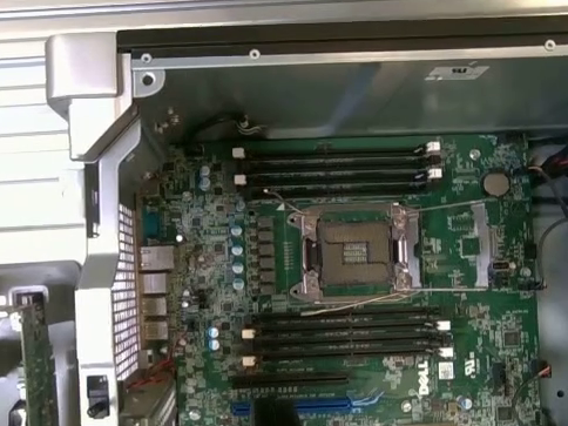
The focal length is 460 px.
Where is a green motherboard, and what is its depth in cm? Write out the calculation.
Position in the image: (420, 390)
Edge pixels: (169, 324), (535, 314)
Span in pixels = sqrt((535 - 169)^2 + (324 - 314)^2) = 366 px
Real span: about 28.5 cm
Distance = focal length * real span / span in pixels = 460 * 28.5 / 366 = 35.8 cm
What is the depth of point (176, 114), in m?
0.297
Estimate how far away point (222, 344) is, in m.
0.359
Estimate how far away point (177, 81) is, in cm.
23.4
